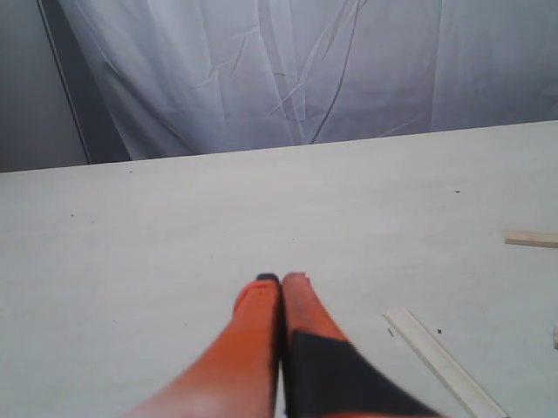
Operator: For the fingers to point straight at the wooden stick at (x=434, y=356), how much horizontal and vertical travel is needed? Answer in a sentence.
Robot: It needs 11.8 cm to the right and 16.4 cm down.
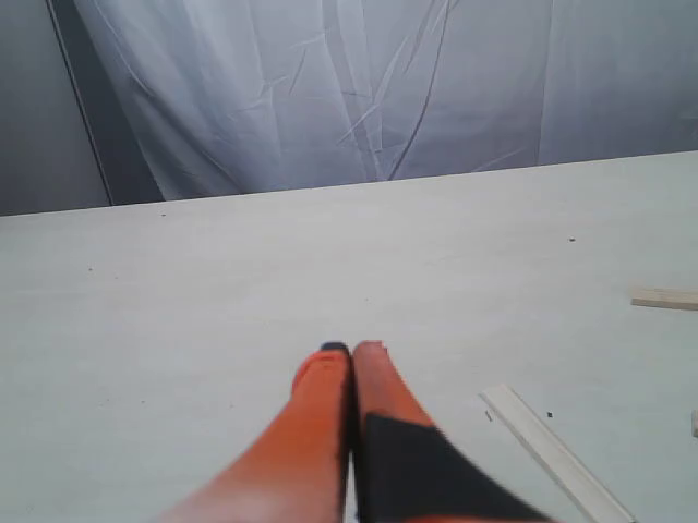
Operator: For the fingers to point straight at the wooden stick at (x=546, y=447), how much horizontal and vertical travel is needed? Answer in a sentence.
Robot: It needs 12.0 cm to the right and 16.4 cm down.
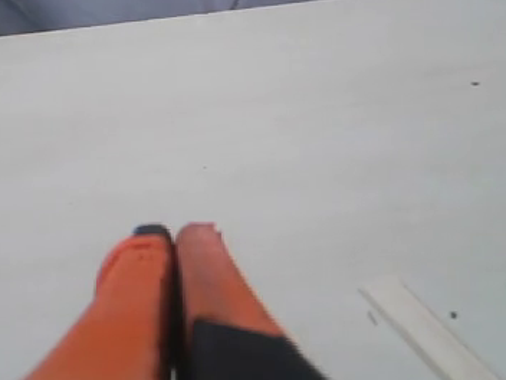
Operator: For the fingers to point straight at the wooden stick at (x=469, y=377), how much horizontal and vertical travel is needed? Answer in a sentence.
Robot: It needs 13.2 cm to the right and 16.2 cm down.
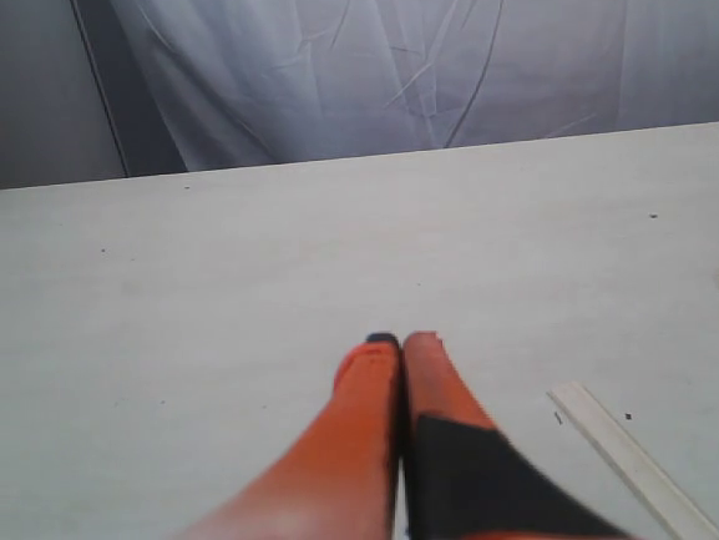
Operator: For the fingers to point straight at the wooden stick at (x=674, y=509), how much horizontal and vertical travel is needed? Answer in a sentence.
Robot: It needs 13.3 cm to the right and 16.9 cm down.
